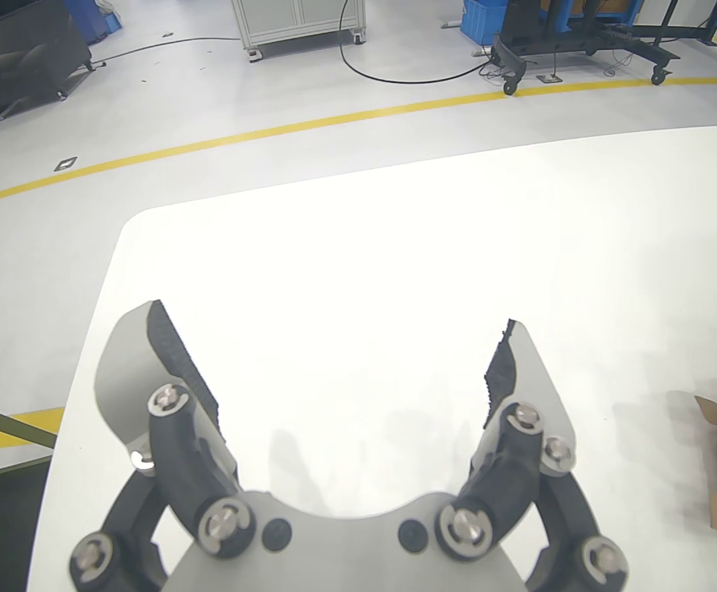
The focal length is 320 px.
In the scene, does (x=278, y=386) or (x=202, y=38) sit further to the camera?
(x=202, y=38)

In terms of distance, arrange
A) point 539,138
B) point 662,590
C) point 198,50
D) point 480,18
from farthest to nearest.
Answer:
1. point 198,50
2. point 480,18
3. point 539,138
4. point 662,590

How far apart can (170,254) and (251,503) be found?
301 millimetres

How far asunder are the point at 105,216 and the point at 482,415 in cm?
189.9

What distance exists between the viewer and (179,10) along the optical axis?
14.172ft

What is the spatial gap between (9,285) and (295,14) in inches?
102.45

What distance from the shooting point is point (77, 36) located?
2.734m

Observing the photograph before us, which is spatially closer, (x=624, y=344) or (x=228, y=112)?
(x=624, y=344)

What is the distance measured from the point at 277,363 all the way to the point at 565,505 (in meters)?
0.196

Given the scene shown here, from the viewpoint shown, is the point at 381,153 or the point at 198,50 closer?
the point at 381,153

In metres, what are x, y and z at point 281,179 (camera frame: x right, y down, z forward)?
(-0.368, -0.555, 1.517)

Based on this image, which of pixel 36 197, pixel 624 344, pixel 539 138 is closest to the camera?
pixel 624 344

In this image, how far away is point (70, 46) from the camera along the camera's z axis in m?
2.666

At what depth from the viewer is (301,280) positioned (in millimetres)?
276

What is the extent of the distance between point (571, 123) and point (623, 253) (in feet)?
5.714

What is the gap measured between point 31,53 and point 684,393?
4027 mm

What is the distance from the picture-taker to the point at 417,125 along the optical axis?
1.689 m

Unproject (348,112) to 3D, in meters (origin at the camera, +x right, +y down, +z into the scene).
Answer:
(-0.056, -1.062, 1.862)

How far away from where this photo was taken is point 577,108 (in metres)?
1.667

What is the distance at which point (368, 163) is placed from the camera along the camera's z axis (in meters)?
1.524

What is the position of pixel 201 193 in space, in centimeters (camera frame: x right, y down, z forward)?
(-76.1, -49.9, 152.3)

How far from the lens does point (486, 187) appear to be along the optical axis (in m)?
0.335

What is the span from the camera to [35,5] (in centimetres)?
218.9
